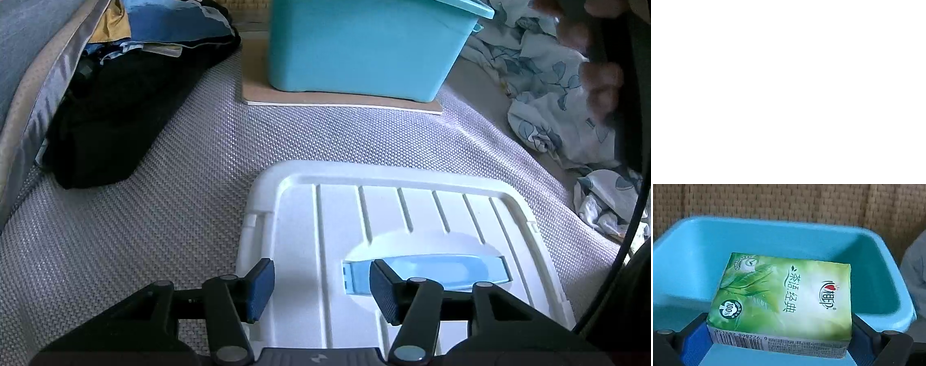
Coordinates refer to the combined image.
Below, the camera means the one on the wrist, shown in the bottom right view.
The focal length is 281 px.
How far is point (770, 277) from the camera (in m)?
0.127
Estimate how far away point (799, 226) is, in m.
0.341
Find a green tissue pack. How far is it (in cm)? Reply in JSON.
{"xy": [780, 301], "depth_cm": 12.0}
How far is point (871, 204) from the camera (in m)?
0.466
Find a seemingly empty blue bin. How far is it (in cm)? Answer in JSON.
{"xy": [672, 267], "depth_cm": 29.9}
